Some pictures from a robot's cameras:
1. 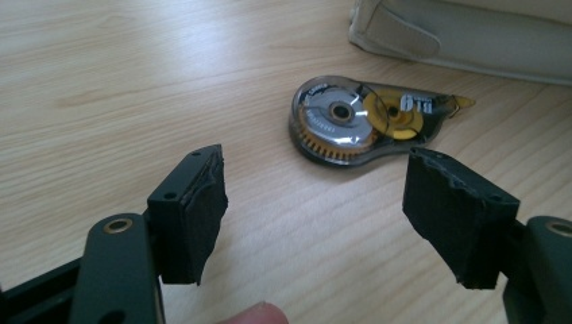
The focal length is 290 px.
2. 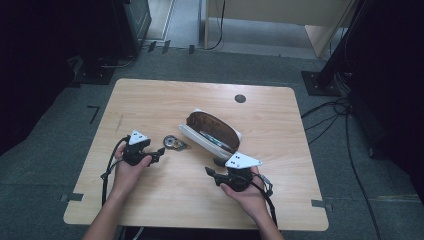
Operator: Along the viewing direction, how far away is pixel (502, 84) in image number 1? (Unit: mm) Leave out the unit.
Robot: 188
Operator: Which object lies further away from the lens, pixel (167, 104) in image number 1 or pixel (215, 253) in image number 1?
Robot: pixel (167, 104) in image number 1
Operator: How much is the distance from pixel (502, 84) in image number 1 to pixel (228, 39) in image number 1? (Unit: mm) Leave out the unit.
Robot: 177
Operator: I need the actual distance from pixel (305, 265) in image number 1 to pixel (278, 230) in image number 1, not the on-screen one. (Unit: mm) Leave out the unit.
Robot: 17
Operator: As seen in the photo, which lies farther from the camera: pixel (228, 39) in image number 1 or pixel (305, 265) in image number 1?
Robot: pixel (228, 39) in image number 1
